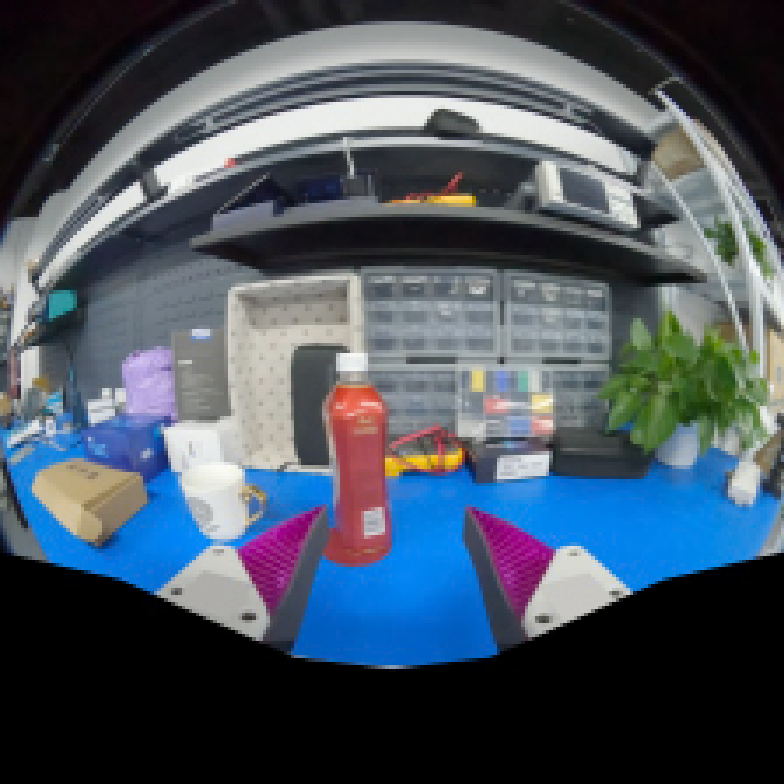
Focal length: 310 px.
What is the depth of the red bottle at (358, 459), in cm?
31.0
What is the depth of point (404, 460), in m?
0.51
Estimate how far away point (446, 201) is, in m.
0.46
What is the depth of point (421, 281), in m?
0.56
